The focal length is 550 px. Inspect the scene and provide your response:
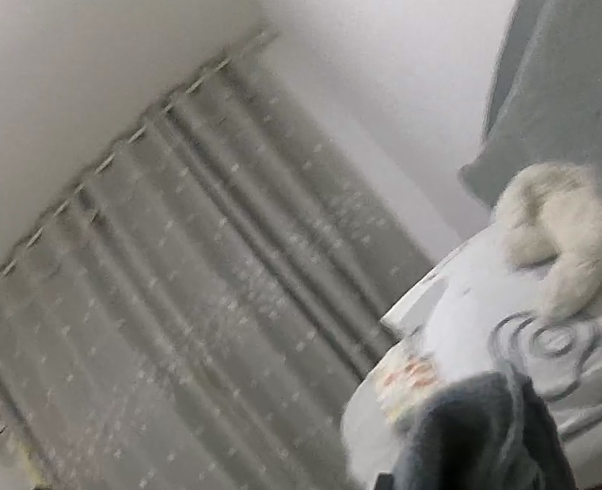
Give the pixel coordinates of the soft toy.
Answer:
(580, 236)

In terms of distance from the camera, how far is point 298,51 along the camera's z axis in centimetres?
208.5

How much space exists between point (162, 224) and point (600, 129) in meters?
2.388

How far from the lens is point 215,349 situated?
8.488ft

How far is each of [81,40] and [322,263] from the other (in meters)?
1.647

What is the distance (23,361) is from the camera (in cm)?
265.1

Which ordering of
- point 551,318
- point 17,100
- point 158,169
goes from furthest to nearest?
point 158,169 > point 17,100 > point 551,318

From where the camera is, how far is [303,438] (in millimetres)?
2459

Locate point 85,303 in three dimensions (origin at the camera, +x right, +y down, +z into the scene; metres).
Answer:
(-1.126, 0.252, 2.686)

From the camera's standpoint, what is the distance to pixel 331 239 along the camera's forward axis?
270.9cm

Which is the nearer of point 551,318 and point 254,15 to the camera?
point 551,318

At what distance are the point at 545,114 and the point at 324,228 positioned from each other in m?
2.007

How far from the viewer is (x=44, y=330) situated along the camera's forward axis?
267.7 cm

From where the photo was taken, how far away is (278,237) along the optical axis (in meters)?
2.717

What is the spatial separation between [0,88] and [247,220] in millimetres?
1437

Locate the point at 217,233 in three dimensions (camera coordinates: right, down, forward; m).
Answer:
(-0.416, -0.067, 2.723)

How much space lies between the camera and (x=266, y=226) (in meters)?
2.735

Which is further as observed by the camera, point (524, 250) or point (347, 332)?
point (347, 332)
